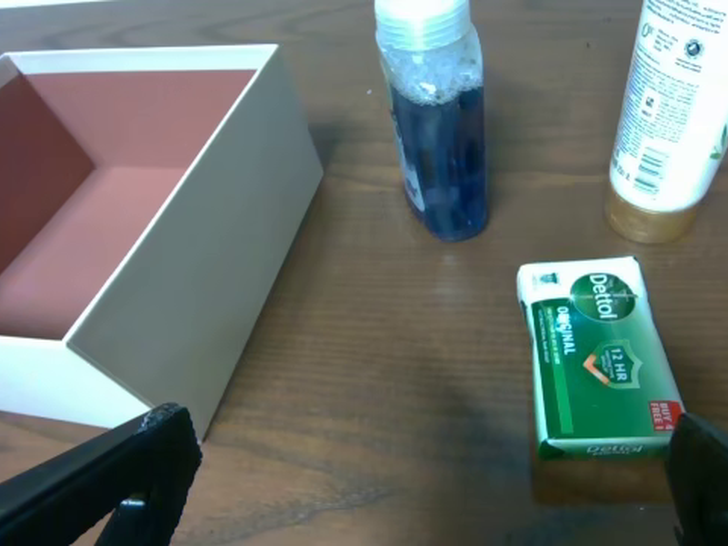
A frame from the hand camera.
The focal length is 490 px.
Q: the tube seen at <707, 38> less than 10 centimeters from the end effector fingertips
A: no
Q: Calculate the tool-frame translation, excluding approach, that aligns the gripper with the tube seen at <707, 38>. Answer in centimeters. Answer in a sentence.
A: The in-plane displacement from the gripper axis to the tube seen at <707, 38> amounts to 10.4 centimeters right and 7.4 centimeters up.
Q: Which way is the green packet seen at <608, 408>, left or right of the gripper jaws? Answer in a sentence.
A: For alignment with the green packet seen at <608, 408>, the direction of travel is right.
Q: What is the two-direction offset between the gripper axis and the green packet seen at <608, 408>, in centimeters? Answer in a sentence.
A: Aligning the claw with the green packet seen at <608, 408> in the gripper frame takes 6.6 centimeters right and 4.8 centimeters down.
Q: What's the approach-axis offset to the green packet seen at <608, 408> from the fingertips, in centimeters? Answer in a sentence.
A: The forward distance from the fingertips along the gripper's pointing direction to the green packet seen at <608, 408> is 6.9 centimeters.
